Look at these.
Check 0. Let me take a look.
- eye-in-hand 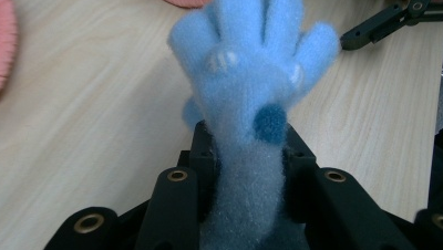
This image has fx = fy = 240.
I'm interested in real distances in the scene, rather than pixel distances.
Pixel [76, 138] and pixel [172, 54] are 8.2 cm apart.
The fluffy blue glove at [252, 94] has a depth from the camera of 8.5 cm.
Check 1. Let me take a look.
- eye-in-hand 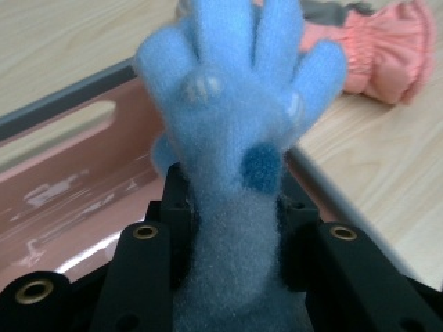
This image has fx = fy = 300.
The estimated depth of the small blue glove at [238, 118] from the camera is 8.7 cm.
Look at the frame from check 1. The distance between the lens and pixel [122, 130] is 18.2 cm.
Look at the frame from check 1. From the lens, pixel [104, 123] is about 17.4 cm away.
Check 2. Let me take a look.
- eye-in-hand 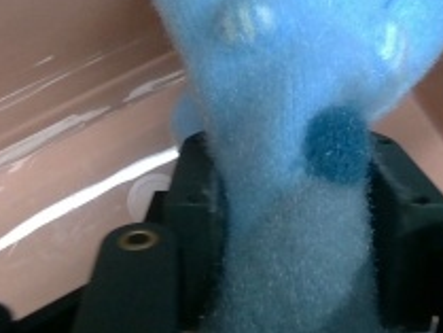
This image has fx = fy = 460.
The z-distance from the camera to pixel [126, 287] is 6.3 cm.
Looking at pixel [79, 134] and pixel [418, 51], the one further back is pixel [79, 134].
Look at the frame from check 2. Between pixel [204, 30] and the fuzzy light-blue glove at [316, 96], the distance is 2.7 cm.
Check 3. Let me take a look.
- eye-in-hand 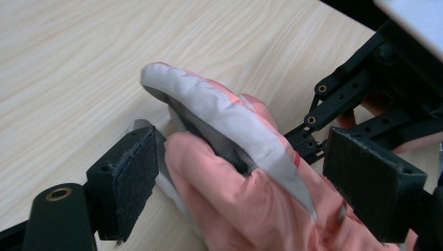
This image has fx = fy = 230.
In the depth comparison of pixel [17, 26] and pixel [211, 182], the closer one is pixel [211, 182].
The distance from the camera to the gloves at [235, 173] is 12.0 cm.
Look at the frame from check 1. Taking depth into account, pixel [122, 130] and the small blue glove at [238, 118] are 11.6 cm apart.
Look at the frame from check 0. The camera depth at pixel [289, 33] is 9.7 cm.
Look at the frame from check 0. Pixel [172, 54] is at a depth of 16.9 cm.
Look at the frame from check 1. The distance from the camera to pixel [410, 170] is 24.6 cm.
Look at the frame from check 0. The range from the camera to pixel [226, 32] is 9.3 cm.
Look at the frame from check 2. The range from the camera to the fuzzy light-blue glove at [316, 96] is 8.4 cm.
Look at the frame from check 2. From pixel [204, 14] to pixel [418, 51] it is 4.5 cm.
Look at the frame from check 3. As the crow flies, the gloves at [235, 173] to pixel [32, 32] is 24.8 cm.
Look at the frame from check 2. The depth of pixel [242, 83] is 8.8 cm.
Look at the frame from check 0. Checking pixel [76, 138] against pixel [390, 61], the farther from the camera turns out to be pixel [390, 61].
